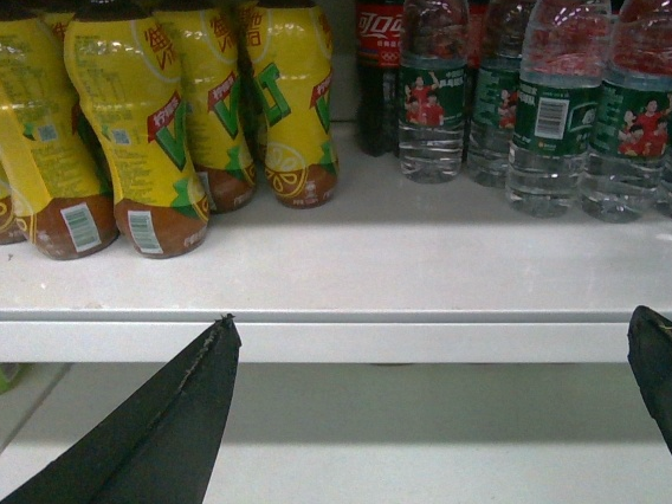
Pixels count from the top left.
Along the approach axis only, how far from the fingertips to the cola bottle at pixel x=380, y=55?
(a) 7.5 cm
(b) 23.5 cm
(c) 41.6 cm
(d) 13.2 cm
c
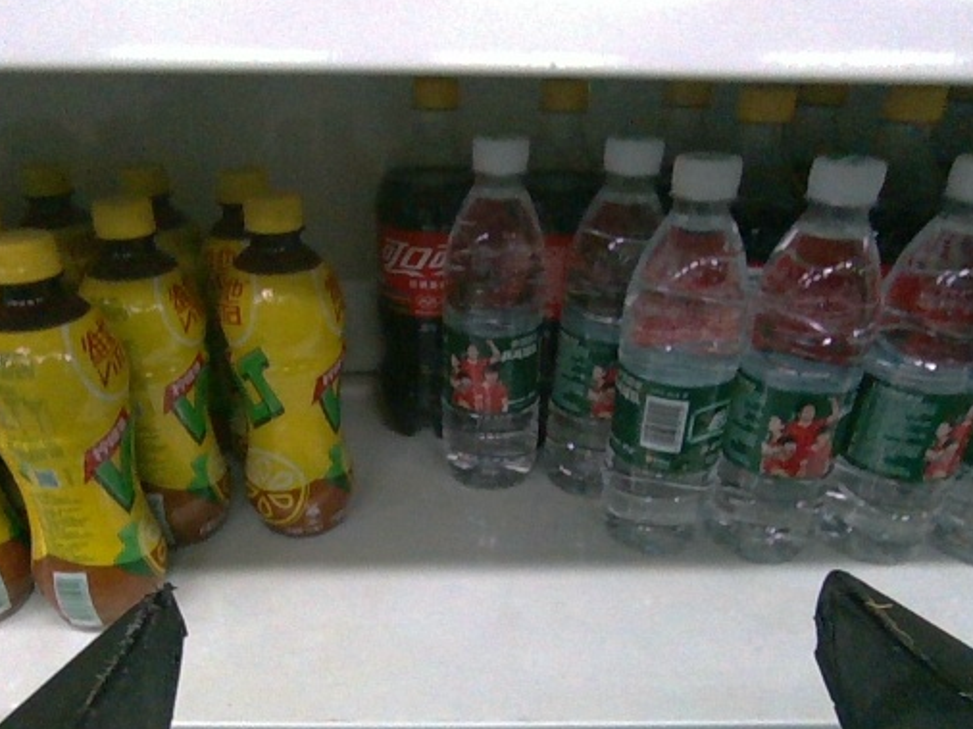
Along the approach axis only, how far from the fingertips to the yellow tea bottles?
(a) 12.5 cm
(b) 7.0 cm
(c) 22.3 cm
c
